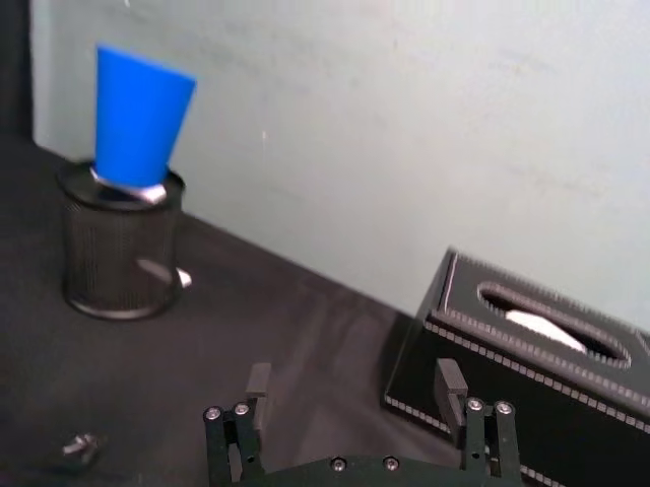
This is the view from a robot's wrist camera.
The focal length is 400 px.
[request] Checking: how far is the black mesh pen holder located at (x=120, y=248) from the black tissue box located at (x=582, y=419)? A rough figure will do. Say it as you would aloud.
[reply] thirty-two centimetres
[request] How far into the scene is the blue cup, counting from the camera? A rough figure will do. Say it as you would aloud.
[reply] twenty-five centimetres
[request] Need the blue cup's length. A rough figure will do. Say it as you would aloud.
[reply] eight centimetres
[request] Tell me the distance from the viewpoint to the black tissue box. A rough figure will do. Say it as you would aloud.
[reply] twenty-five centimetres
